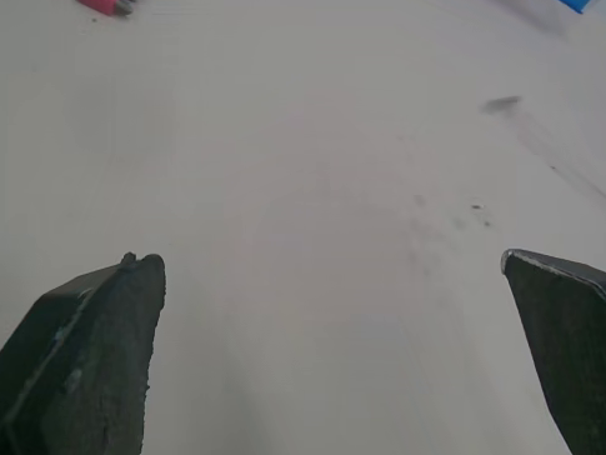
farther from viewpoint pixel (x=150, y=326) vs pixel (x=103, y=393): pixel (x=150, y=326)
sensor-to-pixel (x=61, y=5) distance: 8.0 inches
closest between pixel (x=96, y=353) and pixel (x=145, y=278): pixel (x=96, y=353)
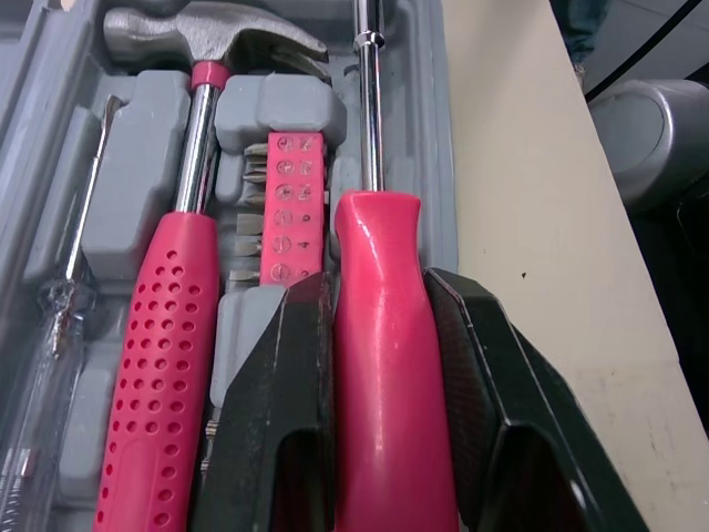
farther from viewpoint pixel (x=538, y=212) vs pixel (x=372, y=239): pixel (x=538, y=212)
sensor-to-pixel (x=519, y=17) distance: 6.6 inches
closest between pixel (x=74, y=160) and pixel (x=199, y=460): pixel (x=199, y=460)
